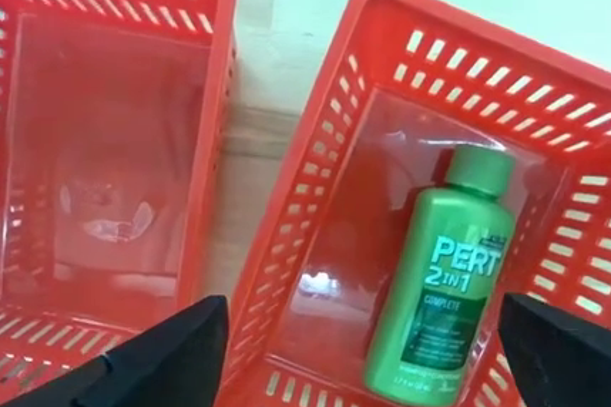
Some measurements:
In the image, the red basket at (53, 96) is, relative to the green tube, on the left.
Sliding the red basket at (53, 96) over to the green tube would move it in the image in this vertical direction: down.
